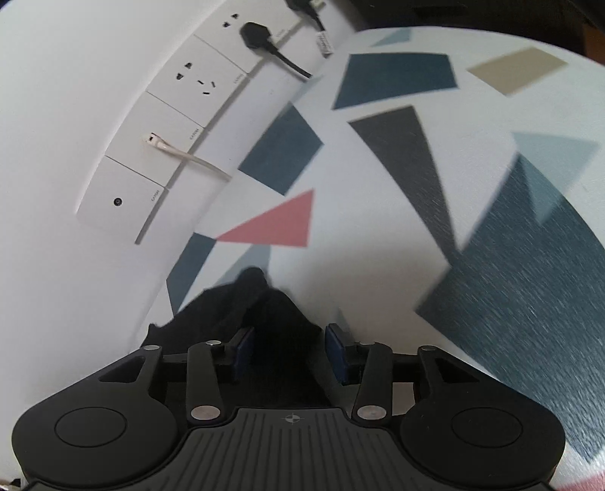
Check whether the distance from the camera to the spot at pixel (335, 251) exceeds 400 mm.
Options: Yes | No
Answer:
No
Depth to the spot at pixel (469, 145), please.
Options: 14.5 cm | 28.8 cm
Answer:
14.5 cm
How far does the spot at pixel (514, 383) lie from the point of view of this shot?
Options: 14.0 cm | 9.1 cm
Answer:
9.1 cm
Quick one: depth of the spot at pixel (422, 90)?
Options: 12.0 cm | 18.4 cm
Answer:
18.4 cm
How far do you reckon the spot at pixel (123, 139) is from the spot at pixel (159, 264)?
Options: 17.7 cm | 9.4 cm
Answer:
17.7 cm
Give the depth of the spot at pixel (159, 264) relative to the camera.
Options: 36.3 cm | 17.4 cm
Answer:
36.3 cm
